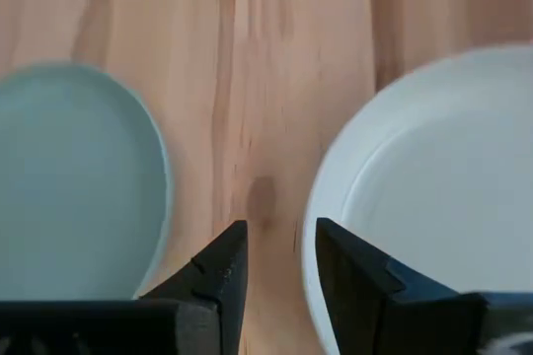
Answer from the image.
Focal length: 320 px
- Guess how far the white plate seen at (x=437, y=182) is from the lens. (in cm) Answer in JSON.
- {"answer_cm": 17.1}
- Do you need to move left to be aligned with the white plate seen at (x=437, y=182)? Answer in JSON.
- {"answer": false}
